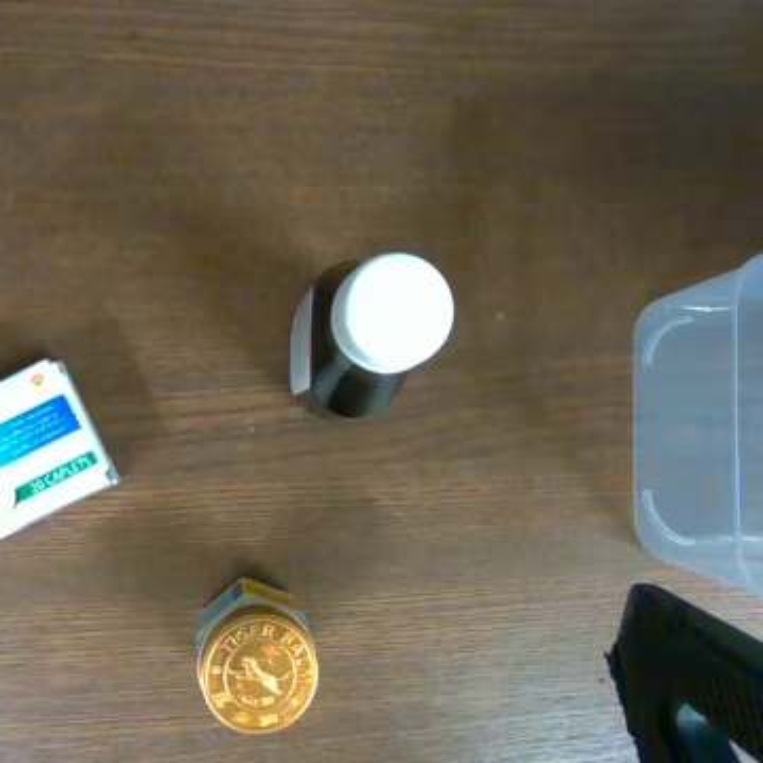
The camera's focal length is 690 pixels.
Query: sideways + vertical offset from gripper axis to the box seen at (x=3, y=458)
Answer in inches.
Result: Left 4.0 in, down 2.3 in
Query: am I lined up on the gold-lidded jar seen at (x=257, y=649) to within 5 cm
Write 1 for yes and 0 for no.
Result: 0
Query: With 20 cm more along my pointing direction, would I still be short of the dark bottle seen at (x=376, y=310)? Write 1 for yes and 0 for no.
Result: 0
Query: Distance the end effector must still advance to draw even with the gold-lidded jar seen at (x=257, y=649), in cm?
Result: Approx. 9.3 cm
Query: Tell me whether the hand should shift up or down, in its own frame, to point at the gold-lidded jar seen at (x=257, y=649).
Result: Down
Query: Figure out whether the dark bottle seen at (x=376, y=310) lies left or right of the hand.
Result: Right
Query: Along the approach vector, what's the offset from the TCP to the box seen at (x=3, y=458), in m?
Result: Approx. 0.136 m
